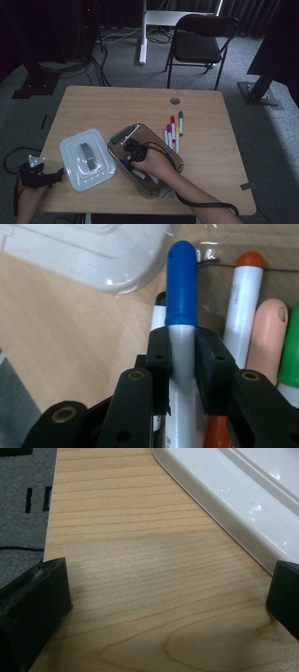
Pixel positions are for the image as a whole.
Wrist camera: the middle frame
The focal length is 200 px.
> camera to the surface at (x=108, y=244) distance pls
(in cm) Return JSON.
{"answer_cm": 14.6}
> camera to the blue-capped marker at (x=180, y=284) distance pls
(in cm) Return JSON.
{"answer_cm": 9.7}
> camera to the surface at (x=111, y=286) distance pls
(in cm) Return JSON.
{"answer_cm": 14.6}
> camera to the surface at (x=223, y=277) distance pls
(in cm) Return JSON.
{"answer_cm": 12.8}
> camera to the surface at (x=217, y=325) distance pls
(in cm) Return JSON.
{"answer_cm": 13.2}
